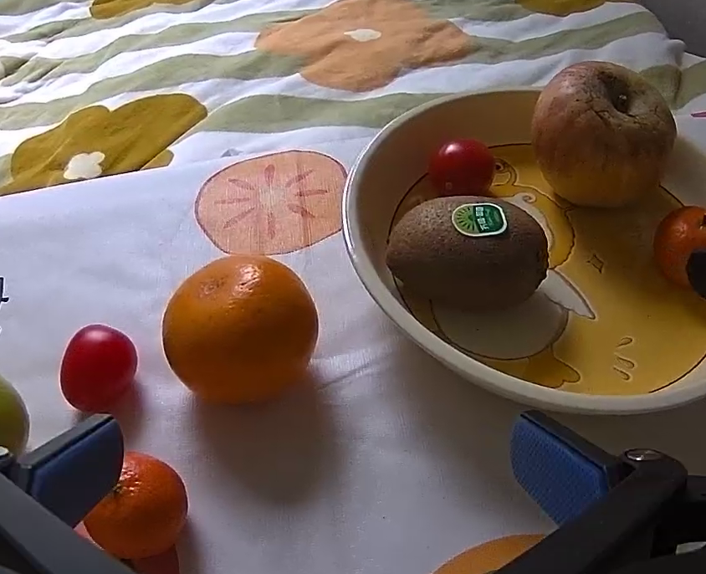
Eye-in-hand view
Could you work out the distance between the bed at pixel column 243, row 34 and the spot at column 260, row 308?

73.1 cm

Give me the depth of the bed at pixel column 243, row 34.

83.5 cm

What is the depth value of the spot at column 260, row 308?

21.6 cm

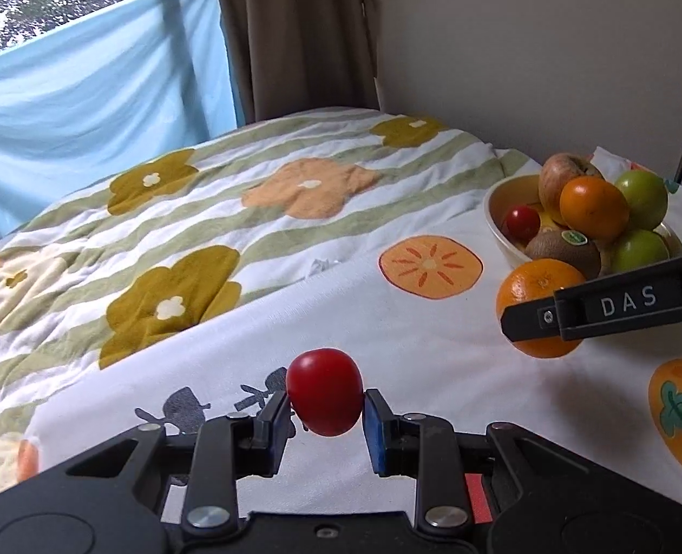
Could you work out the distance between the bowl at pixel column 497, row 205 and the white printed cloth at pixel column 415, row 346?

16.5 cm

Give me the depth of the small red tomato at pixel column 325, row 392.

13.7 cm

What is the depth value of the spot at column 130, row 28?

107.2 cm

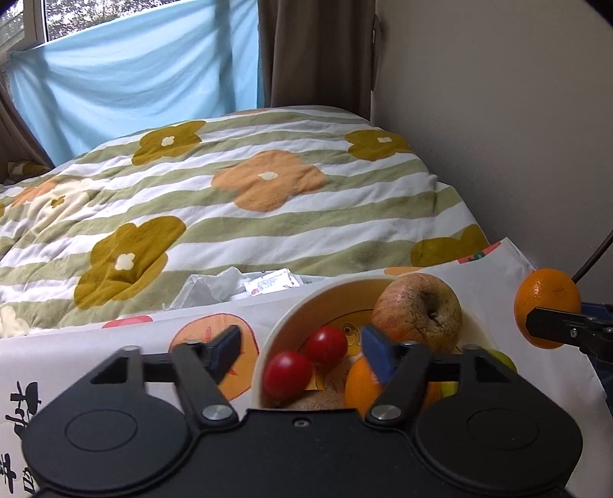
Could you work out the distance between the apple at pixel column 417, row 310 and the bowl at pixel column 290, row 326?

9.3 cm

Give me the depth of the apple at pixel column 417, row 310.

18.0 cm

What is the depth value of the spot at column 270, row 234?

58.3 cm

